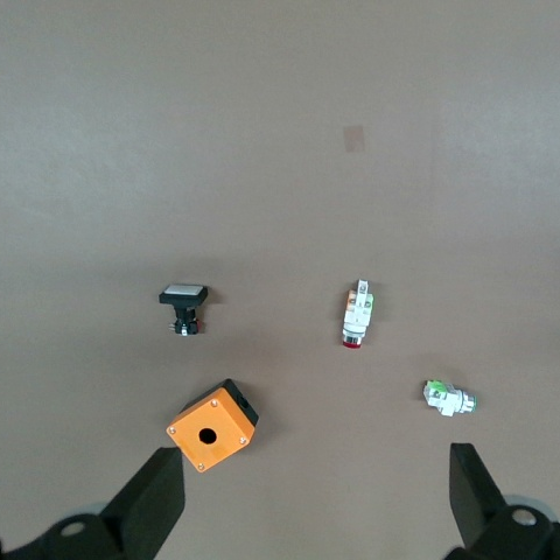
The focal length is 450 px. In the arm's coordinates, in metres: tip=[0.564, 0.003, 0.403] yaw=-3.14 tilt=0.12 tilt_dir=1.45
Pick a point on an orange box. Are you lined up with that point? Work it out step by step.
Orange box: pixel (211, 426)
Going straight down, the gripper lands at: (344, 267)
Error right in the image ≈ -0.160 m
Error up in the image ≈ -0.178 m
Image right, in the arm's axes = (cos(yaw), sin(yaw)) = (cos(-3.14), sin(-3.14)) = (-1.000, -0.002)
Image up, in the arm's axes = (-sin(yaw), cos(yaw)) = (0.002, -1.000)
Move = error right * image right + error up * image up = -0.160 * (-1.000, -0.002) + (-0.178) * (0.002, -1.000) = (0.160, 0.178) m
New position = tip + move = (0.564, 0.003) + (0.160, 0.178) = (0.724, 0.181) m
Distance to move = sqrt(0.160^2 + 0.178^2) = 0.239 m
Lined up (within 0.02 m)? 0.239 >= 0.02, so no
